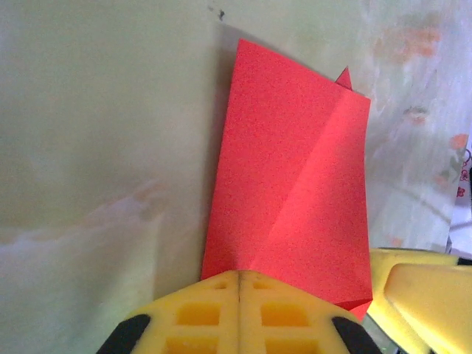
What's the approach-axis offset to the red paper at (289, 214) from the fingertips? approximately 1.7 centimetres
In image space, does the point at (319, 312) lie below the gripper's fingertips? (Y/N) Y
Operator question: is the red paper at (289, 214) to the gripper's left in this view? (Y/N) N
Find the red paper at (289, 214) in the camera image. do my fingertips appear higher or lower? lower
